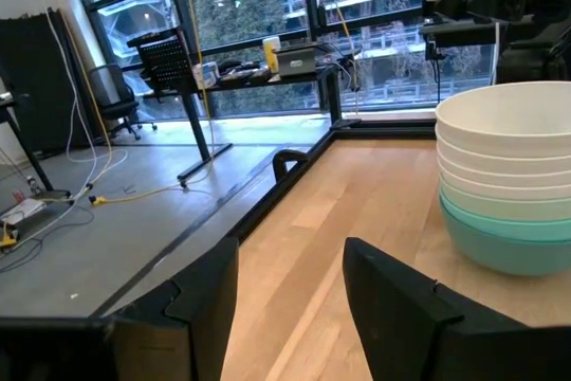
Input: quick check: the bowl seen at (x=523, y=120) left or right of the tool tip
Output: Relative to the gripper, the bowl seen at (x=523, y=120) is on the right.
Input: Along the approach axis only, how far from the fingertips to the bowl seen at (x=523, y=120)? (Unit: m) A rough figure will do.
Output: The axial distance from the jaws to the bowl seen at (x=523, y=120) is 0.27 m.
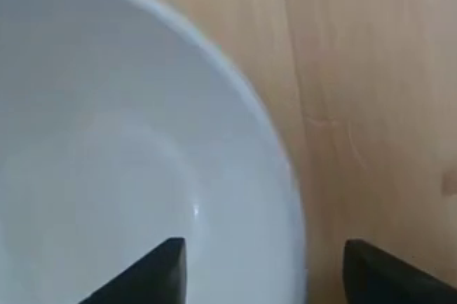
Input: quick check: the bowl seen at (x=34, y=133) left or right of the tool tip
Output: Relative to the gripper, the bowl seen at (x=34, y=133) is on the left.
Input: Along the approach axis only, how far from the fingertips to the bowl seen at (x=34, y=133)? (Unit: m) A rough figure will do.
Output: The axial distance from the jaws to the bowl seen at (x=34, y=133) is 0.08 m.
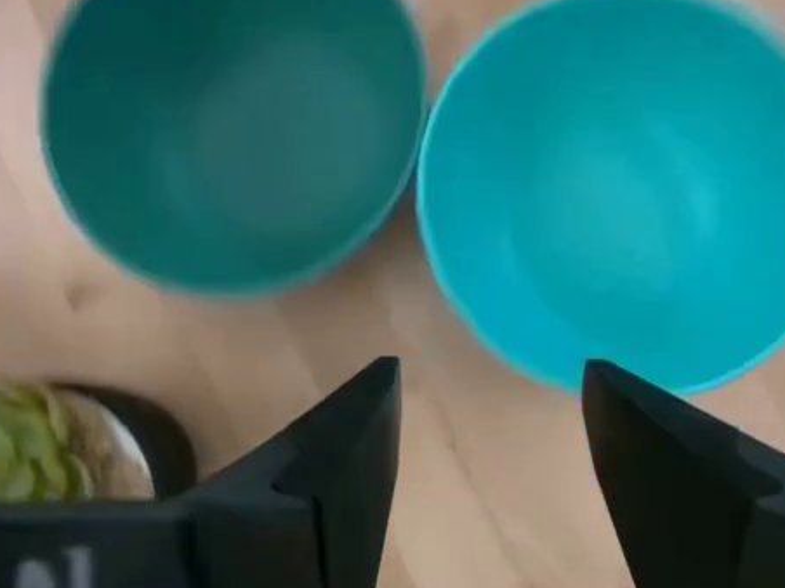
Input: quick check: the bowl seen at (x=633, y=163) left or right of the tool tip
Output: Relative to the gripper, the bowl seen at (x=633, y=163) is on the right.
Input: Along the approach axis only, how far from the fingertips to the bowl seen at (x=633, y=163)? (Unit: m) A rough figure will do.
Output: The axial distance from the jaws to the bowl seen at (x=633, y=163) is 0.19 m.
